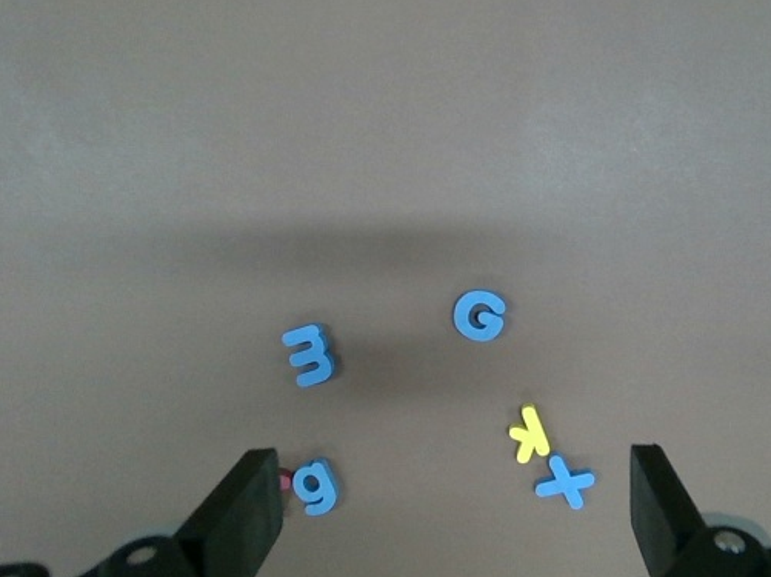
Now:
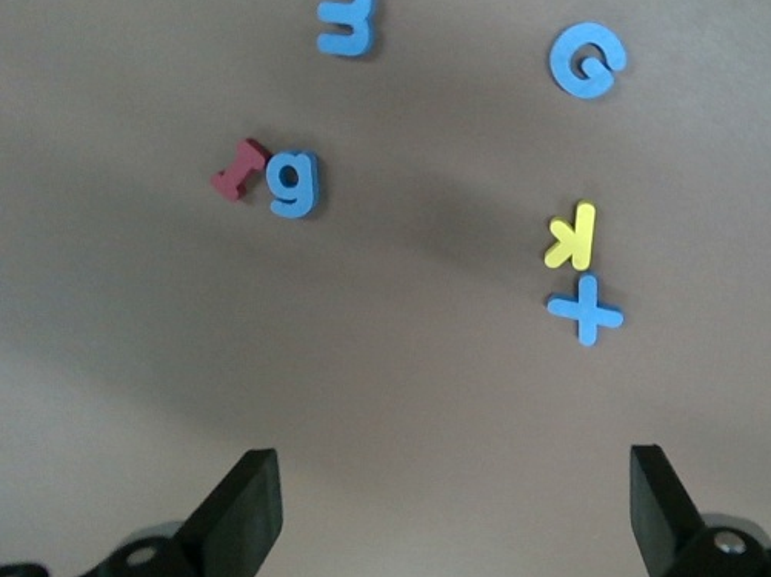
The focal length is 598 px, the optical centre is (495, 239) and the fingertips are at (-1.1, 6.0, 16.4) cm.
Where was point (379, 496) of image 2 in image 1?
out of view
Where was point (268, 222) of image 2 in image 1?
[306, 523]
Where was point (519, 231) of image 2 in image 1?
[490, 447]
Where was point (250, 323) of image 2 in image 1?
out of view
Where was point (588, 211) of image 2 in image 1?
[530, 411]
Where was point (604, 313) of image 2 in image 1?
[578, 478]
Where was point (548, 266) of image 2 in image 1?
[522, 463]
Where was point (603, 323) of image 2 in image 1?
[582, 486]
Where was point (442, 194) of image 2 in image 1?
[424, 445]
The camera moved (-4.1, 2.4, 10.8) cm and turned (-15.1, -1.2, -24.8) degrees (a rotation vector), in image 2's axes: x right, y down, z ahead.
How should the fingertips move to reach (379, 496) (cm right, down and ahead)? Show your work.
Match in image 1: out of view, so can't triangulate
Estimated depth ≈ 35.6 cm
Right of the camera = (x − centre x) × depth ÷ focal length = (379 − 495) × 35.6 ÷ 598 = -6.9 cm
Down from the camera = (y − centre y) × depth ÷ focal length = (496 − 239) × 35.6 ÷ 598 = 15.3 cm
Offset = (right, down, depth) − fingertips = (-6.9, 15.3, 35.6) − (-1.1, 6.0, 16.4) = (-5.8, 9.3, 19.2) cm
If I closed now, would that point be between the fingertips? no
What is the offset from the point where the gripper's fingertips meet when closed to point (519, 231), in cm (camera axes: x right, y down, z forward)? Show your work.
Match in image 1: (490, 447)
Lens distortion: small
Corrected for the turn = (490, 447) rotated by (15.1, 1.2, 24.8) degrees = (453, 269)
Disparity in x = 453 − 519 = -66 px
Pixels from centre = 453 − 495 = -42 px
Depth = (focal length × move right − pixels from centre × move ahead) ÷ disparity = (598 × (-4.1) − (-42) × 10.8) ÷ (-66) = (-2451.8 − (-453.6)) ÷ (-66) = -1998.2 ÷ (-66) = 30.3 cm
Right of the camera = (x − centre x) × depth ÷ focal length = (519 − 495) × 30.3 ÷ 598 = 1.2 cm
Down from the camera = (y − centre y) × depth ÷ focal length = (231 − 239) × 30.3 ÷ 598 = -0.4 cm
Offset = (right, down, depth) − fingertips = (1.2, -0.4, 30.3) − (-1.1, 6.0, 16.4) = (2.3, -6.4, 13.9) cm
If I closed now, would that point be between the fingertips? no
